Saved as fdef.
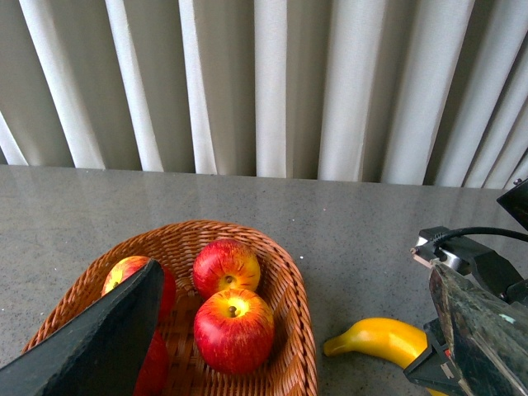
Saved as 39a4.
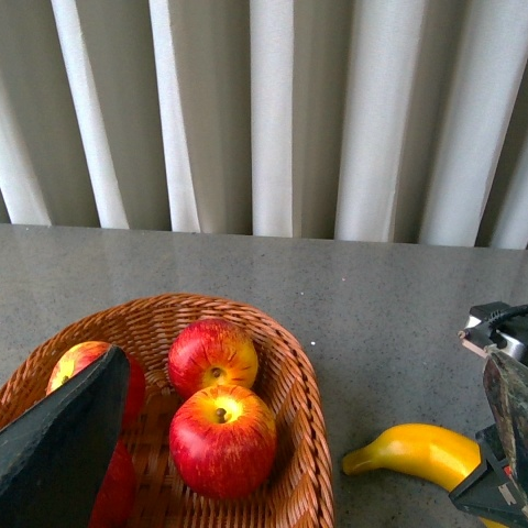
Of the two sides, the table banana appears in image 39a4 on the right.
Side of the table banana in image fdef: right.
